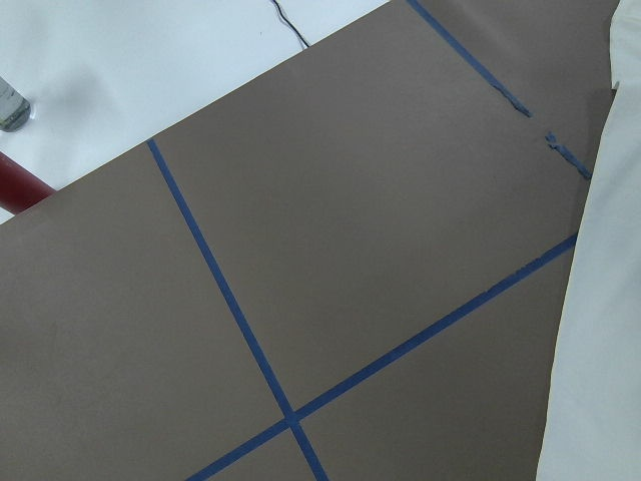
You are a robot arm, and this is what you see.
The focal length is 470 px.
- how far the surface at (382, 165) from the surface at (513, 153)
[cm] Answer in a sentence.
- The Euclidean distance from the surface at (382, 165) to the surface at (513, 153) measures 15 centimetres.
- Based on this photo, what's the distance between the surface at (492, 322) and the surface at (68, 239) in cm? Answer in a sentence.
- The distance separating the surface at (492, 322) and the surface at (68, 239) is roughly 50 centimetres.
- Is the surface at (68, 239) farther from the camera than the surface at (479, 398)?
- yes
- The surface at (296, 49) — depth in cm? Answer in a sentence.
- The surface at (296, 49) sits 77 centimetres from the camera.
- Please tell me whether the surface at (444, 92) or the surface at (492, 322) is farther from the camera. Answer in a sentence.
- From the camera's viewpoint, the farther of the surface at (444, 92) and the surface at (492, 322) is the surface at (444, 92).
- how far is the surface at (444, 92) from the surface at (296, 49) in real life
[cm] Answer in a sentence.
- distance from the surface at (296, 49) to the surface at (444, 92) is roughly 31 centimetres
